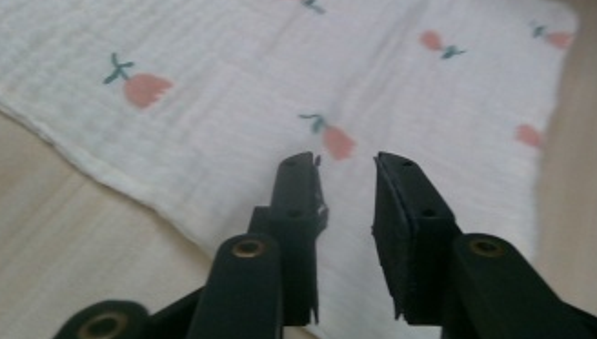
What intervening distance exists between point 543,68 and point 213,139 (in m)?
0.21

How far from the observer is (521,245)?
17.0 cm

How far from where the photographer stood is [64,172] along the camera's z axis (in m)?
0.14

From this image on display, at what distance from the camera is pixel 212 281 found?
0.06 metres

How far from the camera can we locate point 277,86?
17.7 centimetres

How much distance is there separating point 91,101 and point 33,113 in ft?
0.07

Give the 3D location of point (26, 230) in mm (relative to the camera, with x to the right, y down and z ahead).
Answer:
(-86, 19, 126)

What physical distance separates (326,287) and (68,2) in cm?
16.2

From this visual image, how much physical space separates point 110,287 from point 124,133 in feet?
0.18

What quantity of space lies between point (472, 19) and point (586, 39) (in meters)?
0.10

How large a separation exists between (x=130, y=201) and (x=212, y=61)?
0.239 ft

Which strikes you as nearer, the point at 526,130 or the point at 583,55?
the point at 526,130

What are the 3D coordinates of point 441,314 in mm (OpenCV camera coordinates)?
(27, 27, 73)

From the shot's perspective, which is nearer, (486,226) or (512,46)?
(486,226)

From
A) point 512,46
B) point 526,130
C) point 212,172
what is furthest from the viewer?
point 512,46

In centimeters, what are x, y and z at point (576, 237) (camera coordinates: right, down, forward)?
(12.9, 3.2, 18.0)

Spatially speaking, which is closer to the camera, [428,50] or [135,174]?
[135,174]

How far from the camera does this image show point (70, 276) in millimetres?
123

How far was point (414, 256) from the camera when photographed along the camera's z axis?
7.3 cm

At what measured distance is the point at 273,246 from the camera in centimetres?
7.1

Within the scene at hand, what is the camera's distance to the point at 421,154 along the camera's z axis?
18.0cm

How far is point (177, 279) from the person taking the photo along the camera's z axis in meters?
0.13

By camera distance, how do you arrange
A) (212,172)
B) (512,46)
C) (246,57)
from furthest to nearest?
(512,46), (246,57), (212,172)
